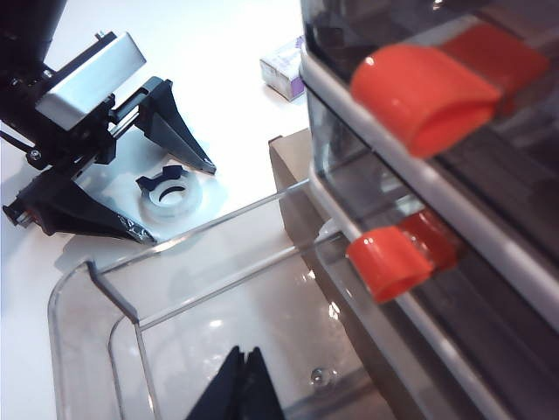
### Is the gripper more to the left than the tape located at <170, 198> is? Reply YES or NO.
NO

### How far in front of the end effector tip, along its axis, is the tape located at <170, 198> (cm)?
23.5 cm

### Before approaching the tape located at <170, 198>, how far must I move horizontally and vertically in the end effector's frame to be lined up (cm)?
9.5 cm left; 9.1 cm down

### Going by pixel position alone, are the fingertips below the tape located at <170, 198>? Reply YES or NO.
YES

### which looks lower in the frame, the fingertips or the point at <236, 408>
the point at <236, 408>

